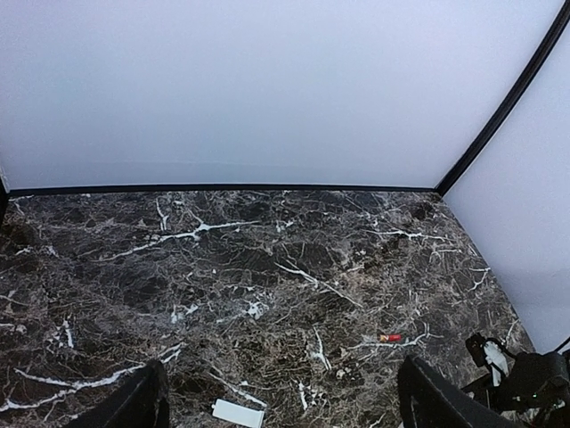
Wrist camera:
Operator: In this image, which is closer: pixel (270, 209) or pixel (282, 375)?
Robot: pixel (282, 375)
Operator: i need the depth for pixel (67, 331)
Robot: 31.0 cm
Operator: Depth reading at pixel (453, 71)?
Robot: 56.2 cm
Operator: Next: pixel (342, 178) or pixel (18, 130), which is closer to the camera?
Robot: pixel (18, 130)
Operator: From where this photo was taken, how far away is pixel (280, 23)?
Robot: 39.0 cm
